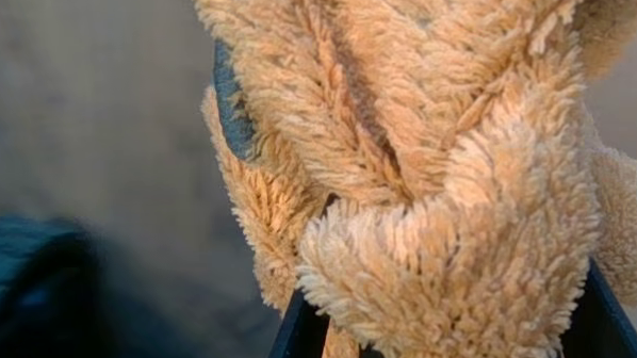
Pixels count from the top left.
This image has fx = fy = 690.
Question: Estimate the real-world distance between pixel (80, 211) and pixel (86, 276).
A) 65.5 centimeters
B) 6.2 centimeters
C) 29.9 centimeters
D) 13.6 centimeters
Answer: B

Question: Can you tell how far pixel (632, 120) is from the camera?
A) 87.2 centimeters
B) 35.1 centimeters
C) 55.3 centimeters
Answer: B

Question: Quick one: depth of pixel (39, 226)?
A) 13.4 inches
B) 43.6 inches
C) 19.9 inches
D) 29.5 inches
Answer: C

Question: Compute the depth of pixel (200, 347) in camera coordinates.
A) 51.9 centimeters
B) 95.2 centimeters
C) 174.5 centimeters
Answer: A

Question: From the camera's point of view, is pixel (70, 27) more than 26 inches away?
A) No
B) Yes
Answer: A

